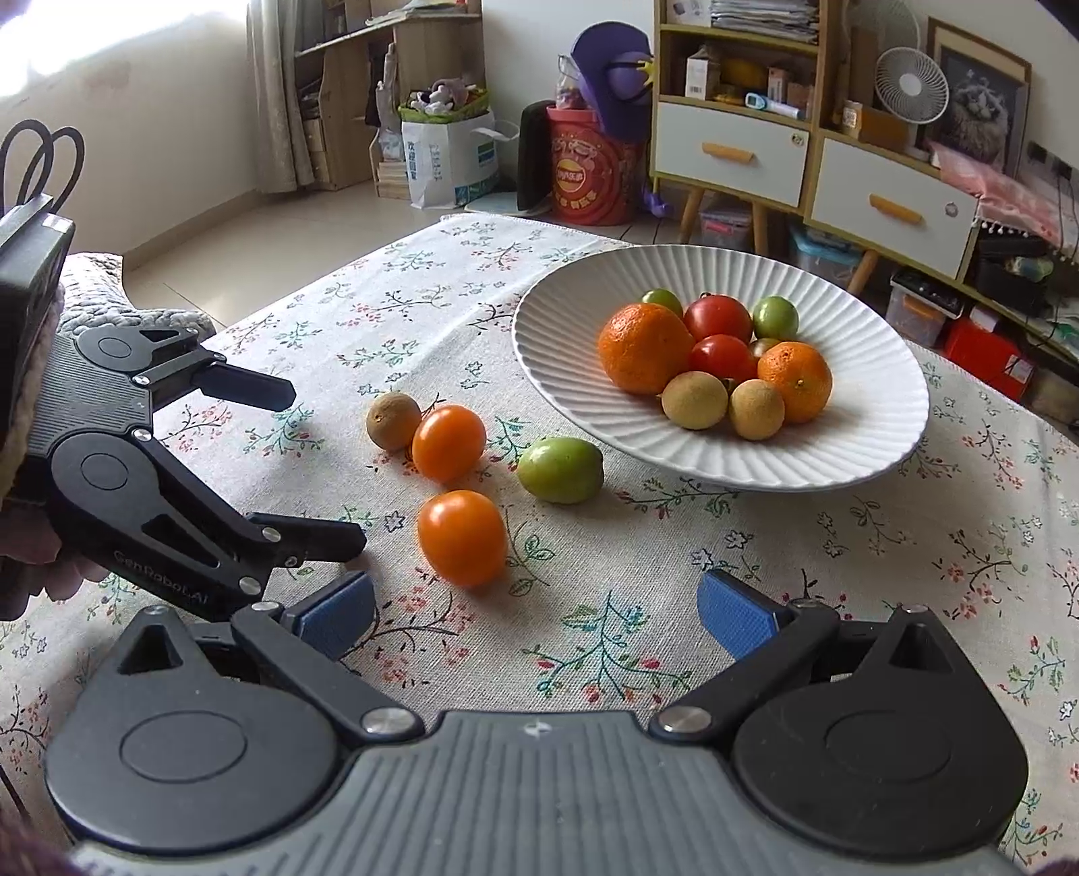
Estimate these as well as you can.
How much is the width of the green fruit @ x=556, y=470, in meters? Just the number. 0.034
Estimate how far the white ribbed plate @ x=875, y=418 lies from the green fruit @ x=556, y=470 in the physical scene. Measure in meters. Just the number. 0.144
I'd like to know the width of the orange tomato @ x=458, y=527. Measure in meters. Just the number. 0.030
